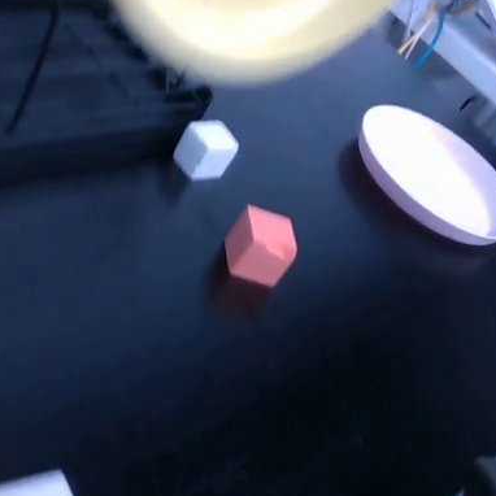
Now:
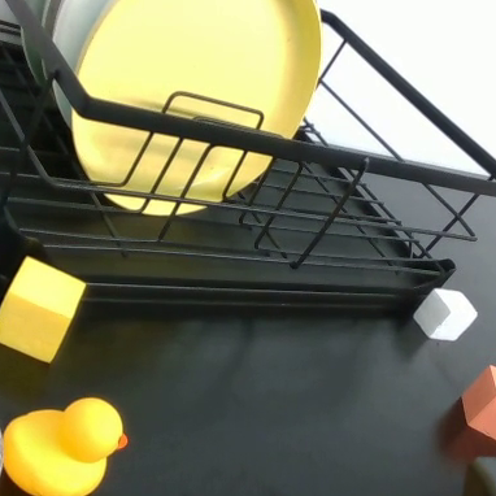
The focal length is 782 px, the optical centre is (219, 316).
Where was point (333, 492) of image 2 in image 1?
[69, 389]
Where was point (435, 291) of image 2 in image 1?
[191, 125]
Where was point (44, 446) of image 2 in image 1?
out of view
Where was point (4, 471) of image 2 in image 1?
out of view
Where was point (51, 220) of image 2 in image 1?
out of view
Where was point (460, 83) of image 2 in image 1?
out of view
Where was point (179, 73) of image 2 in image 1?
out of view
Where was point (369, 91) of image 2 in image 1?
out of view
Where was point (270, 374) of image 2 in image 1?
out of view
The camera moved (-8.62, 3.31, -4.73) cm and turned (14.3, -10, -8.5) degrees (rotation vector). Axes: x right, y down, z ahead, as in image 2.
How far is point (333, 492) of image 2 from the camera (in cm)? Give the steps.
Match in image 1: (69, 389)
Lens distortion: small
Corrected for the turn = (69, 389) rotated by (-14.3, 10, 8.5) degrees = (179, 577)
Parallax in x = 179 - 333 = -154 px
Pixels from centre = 179 - 219 = -40 px
Depth = (focal length · move right - pixels from centre · move ahead) / parallax = (782 · (-8.62) - (-40) · (-4.73)) / (-154) = (-6740.84 - 189.2) / (-154) = -6930.04 / (-154) = 45.0 cm
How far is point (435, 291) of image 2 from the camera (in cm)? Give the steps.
Match in image 1: (191, 125)
Lens distortion: small
Corrected for the turn = (191, 125) rotated by (-14.3, 10, 8.5) degrees = (341, 331)
Parallax in x = 341 - 435 = -94 px
Pixels from centre = 341 - 219 = 122 px
Depth = (focal length · move right - pixels from centre · move ahead) / parallax = (782 · (-8.62) - 122 · (-4.73)) / (-94) = (-6740.84 - (-577.06)) / (-94) = -6163.78 / (-94) = 65.6 cm
